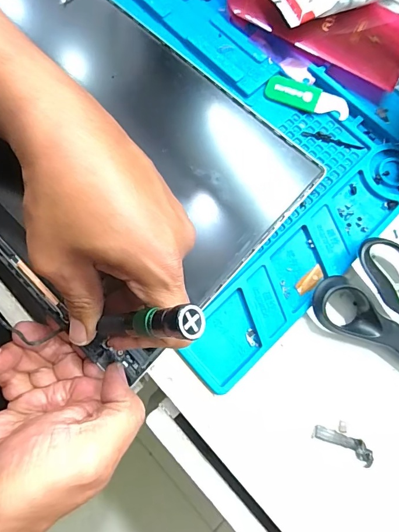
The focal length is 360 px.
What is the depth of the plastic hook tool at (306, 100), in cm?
31.1
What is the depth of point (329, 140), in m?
0.303
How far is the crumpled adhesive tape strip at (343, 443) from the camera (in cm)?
24.4
